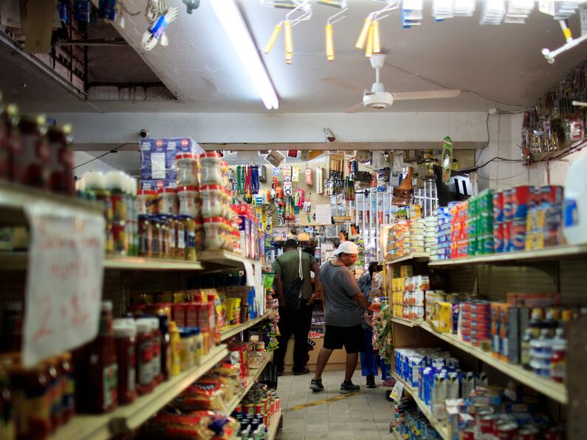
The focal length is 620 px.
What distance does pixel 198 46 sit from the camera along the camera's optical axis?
218 inches

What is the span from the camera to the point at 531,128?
7.37 meters

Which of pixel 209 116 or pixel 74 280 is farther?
pixel 209 116

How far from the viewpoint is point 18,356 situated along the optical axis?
1725 mm

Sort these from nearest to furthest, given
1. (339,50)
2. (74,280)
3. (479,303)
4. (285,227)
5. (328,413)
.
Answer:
(74,280) → (479,303) → (339,50) → (328,413) → (285,227)

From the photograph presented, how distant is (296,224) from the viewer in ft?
38.6

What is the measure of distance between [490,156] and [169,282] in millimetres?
5173

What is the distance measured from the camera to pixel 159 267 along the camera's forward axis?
2.44 metres

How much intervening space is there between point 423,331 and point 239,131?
364 cm

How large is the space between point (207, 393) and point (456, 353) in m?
2.76

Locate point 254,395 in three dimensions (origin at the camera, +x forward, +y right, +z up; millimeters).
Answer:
(5360, -332, -1508)

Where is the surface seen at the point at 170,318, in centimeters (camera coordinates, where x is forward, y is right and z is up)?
(309, -60, -48)

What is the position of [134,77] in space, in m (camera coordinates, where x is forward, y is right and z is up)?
(7.13, -1.79, 1.61)

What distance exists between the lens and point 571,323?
70.3 inches

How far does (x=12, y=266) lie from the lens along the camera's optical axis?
71.5 inches

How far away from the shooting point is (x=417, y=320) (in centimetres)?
506

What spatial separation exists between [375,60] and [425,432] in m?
3.27

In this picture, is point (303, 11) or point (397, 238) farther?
point (397, 238)

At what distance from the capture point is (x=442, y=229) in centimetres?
434

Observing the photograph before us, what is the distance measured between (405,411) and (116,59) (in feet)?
14.6

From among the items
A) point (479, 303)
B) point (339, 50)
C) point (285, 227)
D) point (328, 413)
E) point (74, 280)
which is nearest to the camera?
point (74, 280)

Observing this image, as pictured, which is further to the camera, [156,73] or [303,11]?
[156,73]

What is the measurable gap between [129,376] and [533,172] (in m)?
6.78
